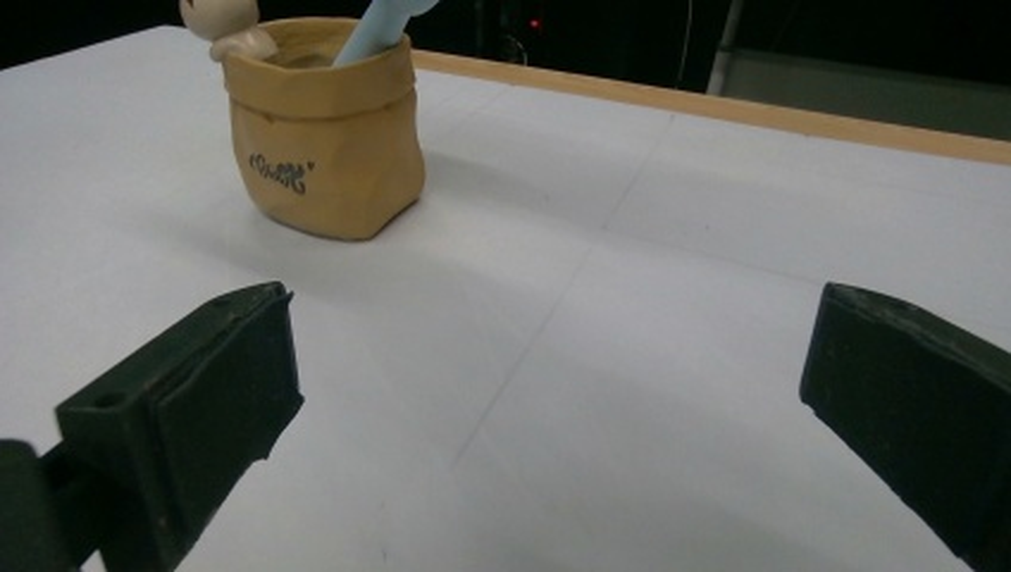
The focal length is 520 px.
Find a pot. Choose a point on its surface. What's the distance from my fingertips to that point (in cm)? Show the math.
Where the fingertips would meet: at (545, 325), depth: about 11.2 cm
Pot: at (323, 125), depth: about 19.8 cm
Forward = object depth - fingertip depth = 19.8 - 11.2 = 8.6 cm
Right of the fingertips: about -7.8 cm
Down from the fingertips: about -7.1 cm
Total distance = sqrt(forward^2 + right^2 + down^2) = sqrt(8.6^2 + (-7.8)^2 + (-7.1)^2) = 13.6 cm
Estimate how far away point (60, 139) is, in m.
0.316
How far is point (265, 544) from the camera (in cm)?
13.3
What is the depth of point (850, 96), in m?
1.374
